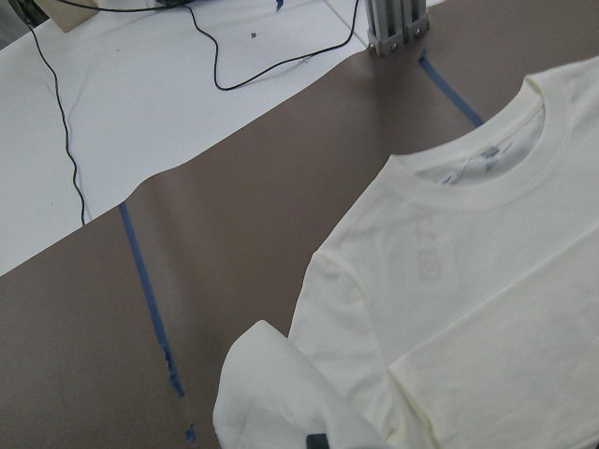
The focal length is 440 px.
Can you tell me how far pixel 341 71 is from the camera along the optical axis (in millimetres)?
591

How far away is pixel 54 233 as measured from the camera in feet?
2.388

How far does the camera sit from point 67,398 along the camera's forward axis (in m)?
0.470

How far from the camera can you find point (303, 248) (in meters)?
0.484

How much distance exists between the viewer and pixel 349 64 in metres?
0.593

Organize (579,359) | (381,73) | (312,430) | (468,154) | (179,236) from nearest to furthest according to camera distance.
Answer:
1. (312,430)
2. (579,359)
3. (468,154)
4. (179,236)
5. (381,73)

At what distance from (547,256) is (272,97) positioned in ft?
1.663

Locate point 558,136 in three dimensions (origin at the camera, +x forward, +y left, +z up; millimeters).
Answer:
(466, -277, 98)

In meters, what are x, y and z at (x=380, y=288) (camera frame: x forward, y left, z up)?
(0.438, -0.081, -0.062)

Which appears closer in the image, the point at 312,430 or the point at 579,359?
the point at 312,430

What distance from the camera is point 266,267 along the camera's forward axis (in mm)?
485

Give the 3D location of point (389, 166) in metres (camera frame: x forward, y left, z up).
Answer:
(0.496, -0.102, 0.068)

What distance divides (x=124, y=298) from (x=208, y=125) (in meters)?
0.362

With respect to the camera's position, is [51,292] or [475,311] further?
[51,292]

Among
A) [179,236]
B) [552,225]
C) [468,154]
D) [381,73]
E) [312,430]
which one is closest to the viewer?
[312,430]

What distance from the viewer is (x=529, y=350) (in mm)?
380

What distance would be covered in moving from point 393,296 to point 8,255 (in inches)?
25.76

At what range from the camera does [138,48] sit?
90.9 cm

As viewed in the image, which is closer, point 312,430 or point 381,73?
point 312,430

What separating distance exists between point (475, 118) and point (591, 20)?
0.653 feet

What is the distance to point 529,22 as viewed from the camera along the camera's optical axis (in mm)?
550

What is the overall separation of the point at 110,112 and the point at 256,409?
0.765 metres

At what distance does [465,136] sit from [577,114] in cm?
11.7
